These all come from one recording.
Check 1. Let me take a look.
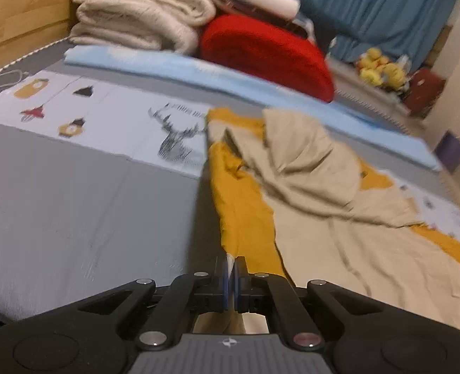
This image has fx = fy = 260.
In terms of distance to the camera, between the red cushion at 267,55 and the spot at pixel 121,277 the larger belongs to the red cushion at 267,55.
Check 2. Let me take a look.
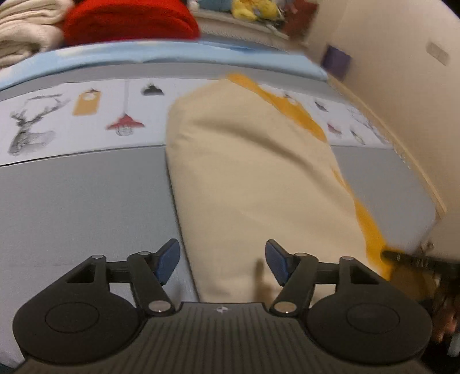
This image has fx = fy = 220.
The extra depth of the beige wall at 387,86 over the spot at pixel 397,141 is 24.6 cm.
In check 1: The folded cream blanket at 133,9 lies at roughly 74.0 cm from the camera.
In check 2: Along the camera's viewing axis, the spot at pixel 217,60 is 67.0 cm out.
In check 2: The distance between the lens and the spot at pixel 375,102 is 110.5 cm.
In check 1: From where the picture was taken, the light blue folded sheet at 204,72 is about 82.7 cm away.
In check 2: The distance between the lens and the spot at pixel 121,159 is 29.0 cm.
